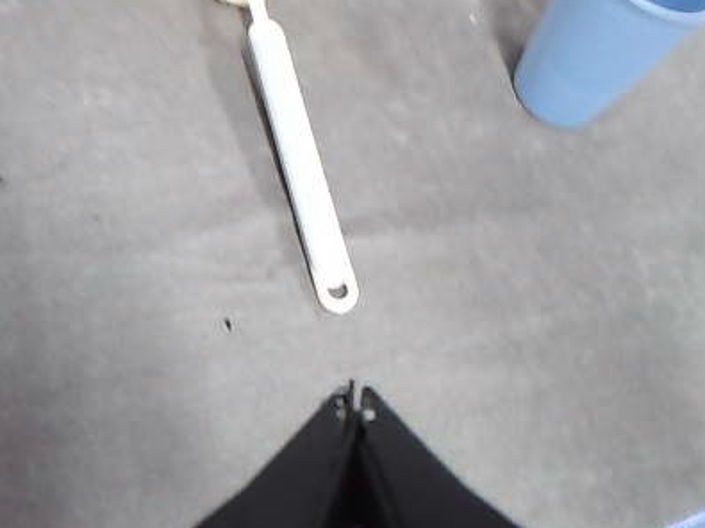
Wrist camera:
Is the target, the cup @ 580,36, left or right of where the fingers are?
right

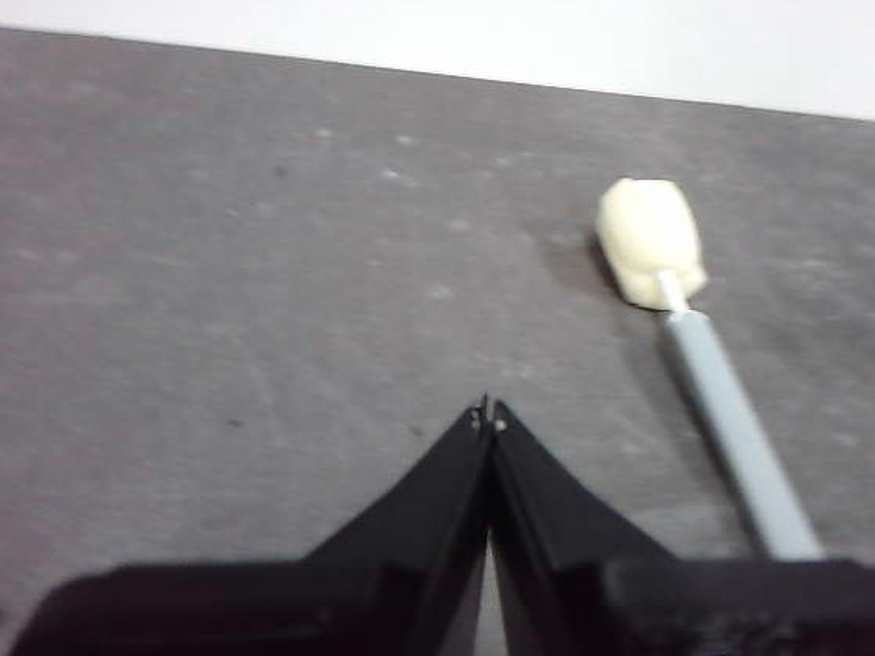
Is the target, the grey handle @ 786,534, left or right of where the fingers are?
right

